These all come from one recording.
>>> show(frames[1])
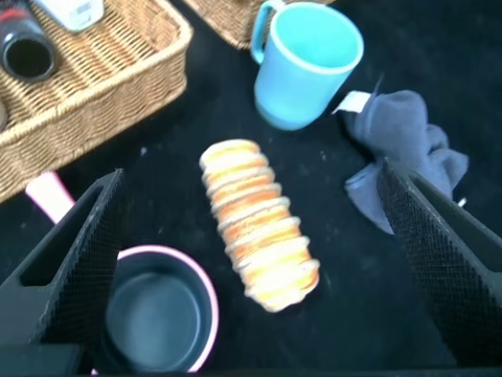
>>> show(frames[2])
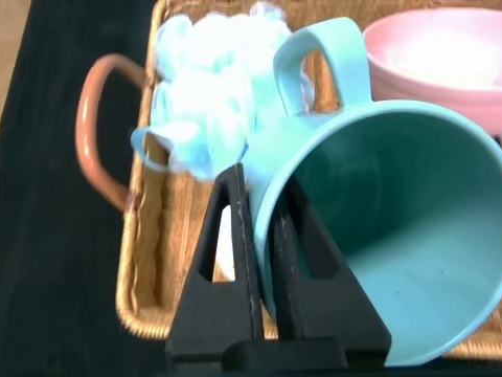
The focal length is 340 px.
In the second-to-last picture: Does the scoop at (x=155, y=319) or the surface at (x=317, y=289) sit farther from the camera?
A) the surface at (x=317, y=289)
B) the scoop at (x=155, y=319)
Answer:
A
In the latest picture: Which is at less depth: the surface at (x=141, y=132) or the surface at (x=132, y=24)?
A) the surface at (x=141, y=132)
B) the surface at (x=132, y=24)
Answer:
A
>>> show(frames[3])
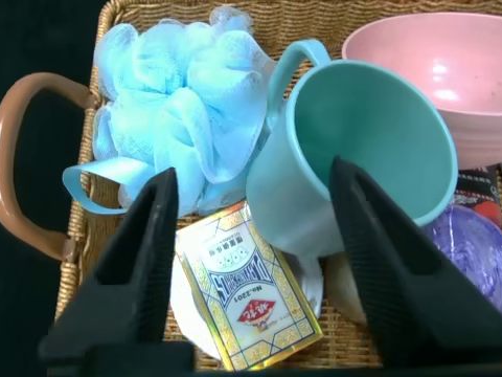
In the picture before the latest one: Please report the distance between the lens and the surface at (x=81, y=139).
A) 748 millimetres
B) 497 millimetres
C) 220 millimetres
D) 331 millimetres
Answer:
C
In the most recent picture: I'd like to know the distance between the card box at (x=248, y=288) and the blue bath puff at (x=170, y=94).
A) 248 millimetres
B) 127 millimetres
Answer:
B
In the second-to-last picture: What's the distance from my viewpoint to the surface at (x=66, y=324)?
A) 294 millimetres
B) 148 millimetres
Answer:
A
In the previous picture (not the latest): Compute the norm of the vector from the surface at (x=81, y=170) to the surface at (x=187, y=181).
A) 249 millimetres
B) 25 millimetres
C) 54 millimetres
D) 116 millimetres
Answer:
D
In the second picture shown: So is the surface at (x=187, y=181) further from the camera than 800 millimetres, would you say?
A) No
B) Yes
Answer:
A
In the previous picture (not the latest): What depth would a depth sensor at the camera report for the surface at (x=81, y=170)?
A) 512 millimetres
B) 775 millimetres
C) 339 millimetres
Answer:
C
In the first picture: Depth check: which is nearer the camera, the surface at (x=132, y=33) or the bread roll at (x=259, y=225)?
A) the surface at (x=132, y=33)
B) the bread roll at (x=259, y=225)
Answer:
B
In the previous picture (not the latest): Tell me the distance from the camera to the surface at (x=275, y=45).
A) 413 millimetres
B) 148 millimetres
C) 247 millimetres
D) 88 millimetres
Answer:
C
